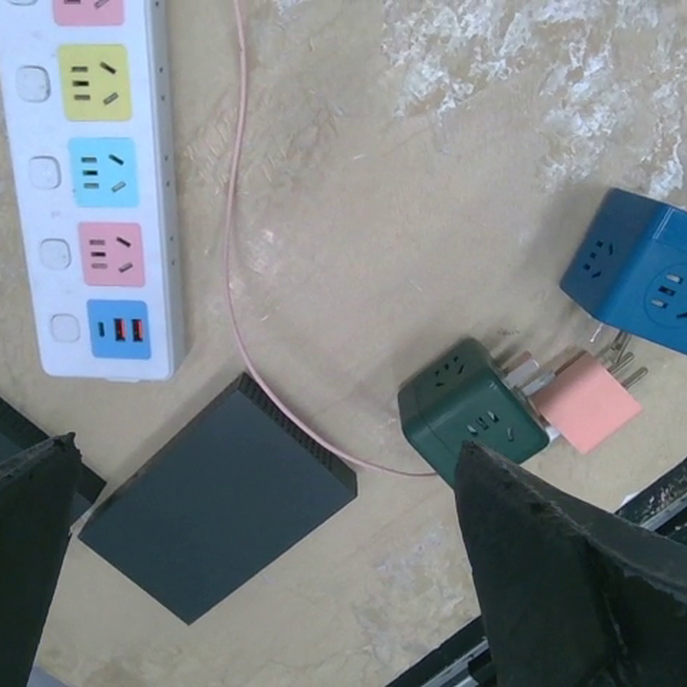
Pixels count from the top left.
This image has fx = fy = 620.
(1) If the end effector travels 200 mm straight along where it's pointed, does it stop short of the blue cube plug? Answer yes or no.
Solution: No
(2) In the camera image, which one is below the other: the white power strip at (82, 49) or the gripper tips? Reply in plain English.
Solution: In the camera image, the gripper tips are below the white power strip at (82, 49).
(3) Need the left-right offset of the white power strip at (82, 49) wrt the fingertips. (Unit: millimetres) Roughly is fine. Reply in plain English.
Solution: 94 mm to the left, roughly.
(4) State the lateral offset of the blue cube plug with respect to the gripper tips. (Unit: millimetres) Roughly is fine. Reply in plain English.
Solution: 173 mm to the right, approximately.
